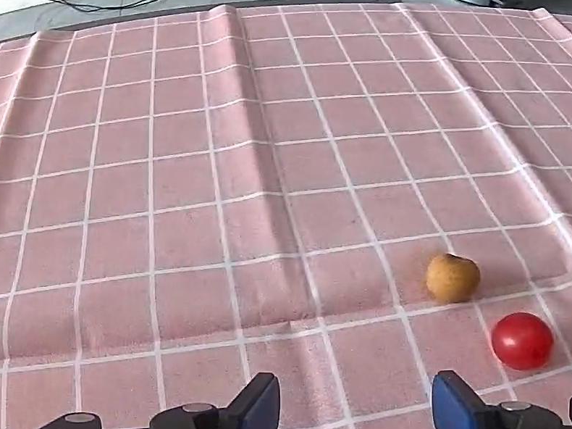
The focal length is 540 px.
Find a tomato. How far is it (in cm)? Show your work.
Position in the image: (522, 339)
Opposite edges: (514, 369), (528, 313)
Apparent size = sqrt((528 - 514)^2 + (369 - 313)^2) = 58 px
Real size: about 2.7 cm
Depth = focal length * real size / apparent size = 540 * 2.7 / 58 = 25.1 cm
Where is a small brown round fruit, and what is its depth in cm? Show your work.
Position in the image: (453, 277)
Opposite edges: (426, 273), (477, 287)
Apparent size = sqrt((477 - 426)^2 + (287 - 273)^2) = 53 px
Real size: about 2.6 cm
Depth = focal length * real size / apparent size = 540 * 2.6 / 53 = 26.5 cm
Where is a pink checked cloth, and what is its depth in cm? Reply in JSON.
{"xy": [119, 221], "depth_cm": 28.1}
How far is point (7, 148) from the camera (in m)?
0.308
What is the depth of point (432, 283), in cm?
26.1
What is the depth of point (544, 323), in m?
0.244
